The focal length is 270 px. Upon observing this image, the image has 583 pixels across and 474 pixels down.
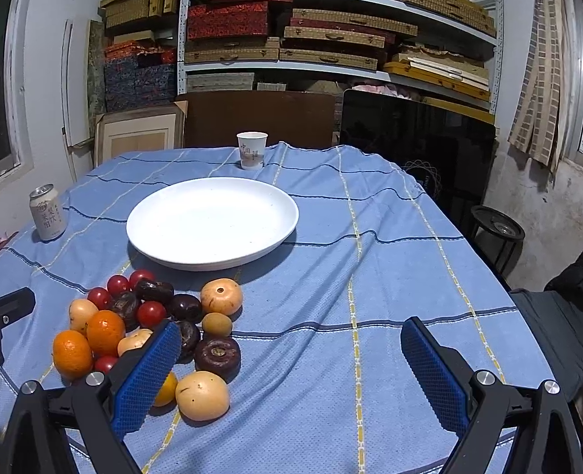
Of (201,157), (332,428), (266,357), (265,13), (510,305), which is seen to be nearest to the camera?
(332,428)

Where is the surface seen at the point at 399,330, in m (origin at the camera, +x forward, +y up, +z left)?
(0.263, -0.098, -0.115)

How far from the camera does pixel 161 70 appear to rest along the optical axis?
1.308 meters

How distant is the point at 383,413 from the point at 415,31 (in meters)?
1.784

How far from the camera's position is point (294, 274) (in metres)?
0.337

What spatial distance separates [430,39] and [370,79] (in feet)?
2.040

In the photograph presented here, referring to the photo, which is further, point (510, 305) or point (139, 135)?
point (139, 135)

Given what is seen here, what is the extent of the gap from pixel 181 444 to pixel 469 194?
1.843 meters

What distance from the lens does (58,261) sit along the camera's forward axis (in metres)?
0.311

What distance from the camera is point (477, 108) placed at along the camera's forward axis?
1295mm

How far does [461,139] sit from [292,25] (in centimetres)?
115.1

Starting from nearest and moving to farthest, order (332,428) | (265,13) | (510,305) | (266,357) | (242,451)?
(242,451)
(332,428)
(266,357)
(510,305)
(265,13)

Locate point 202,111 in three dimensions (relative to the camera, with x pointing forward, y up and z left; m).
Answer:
(1.368, 0.707, 0.497)

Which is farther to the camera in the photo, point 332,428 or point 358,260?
point 358,260

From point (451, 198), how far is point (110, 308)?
1.752 meters

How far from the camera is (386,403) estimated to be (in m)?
0.193

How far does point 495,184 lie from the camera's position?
140.2 centimetres

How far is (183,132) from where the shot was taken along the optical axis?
1.376 metres

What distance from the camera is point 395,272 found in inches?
13.53

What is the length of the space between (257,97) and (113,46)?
3.647ft

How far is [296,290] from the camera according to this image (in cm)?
31.1

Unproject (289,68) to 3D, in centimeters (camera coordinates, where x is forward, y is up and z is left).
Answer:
(127.3, 90.3, 0.9)

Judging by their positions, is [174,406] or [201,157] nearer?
[174,406]
